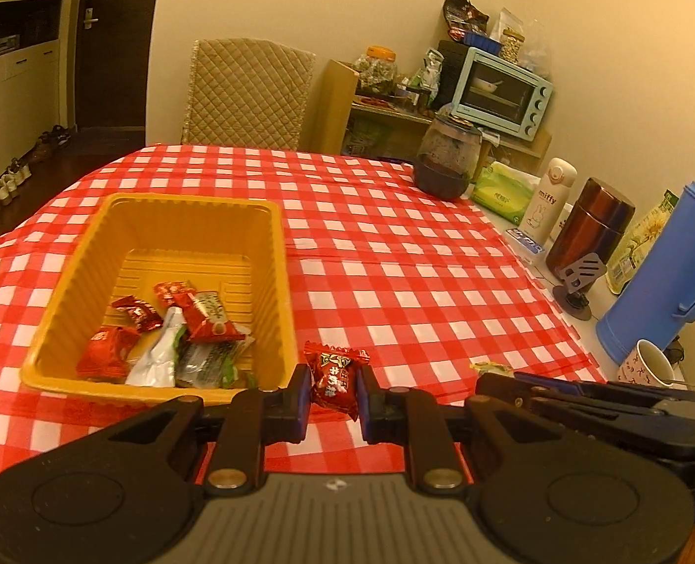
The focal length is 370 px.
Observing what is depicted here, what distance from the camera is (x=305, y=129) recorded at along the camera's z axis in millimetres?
1484

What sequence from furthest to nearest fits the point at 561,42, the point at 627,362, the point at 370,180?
the point at 561,42 > the point at 370,180 > the point at 627,362

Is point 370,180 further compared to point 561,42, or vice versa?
point 561,42

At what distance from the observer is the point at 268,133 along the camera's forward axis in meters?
1.253

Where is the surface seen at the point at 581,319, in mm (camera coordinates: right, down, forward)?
(401, 63, 537)

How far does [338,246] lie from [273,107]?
0.936 m

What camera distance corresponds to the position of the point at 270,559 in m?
0.040

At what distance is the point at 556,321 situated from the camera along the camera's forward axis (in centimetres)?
50.6

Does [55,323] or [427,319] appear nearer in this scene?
[55,323]

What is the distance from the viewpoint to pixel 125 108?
246.7cm

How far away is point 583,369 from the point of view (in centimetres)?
43.1

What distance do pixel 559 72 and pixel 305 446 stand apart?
1682mm

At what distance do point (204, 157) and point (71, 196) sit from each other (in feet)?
0.909

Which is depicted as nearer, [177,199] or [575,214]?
[177,199]

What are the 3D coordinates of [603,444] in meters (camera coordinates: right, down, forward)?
(0.056, 0.035, 0.060)

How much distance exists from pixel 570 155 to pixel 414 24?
0.856 metres

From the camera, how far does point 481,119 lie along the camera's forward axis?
1.311m

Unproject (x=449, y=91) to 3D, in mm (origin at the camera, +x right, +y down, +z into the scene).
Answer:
(405, -747, 1270)

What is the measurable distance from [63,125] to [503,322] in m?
3.485

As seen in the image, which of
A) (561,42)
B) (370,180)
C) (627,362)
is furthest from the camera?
(561,42)

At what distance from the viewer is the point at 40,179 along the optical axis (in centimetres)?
175.6

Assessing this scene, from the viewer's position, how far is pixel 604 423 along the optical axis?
0.334 feet

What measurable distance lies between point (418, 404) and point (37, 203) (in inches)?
95.92
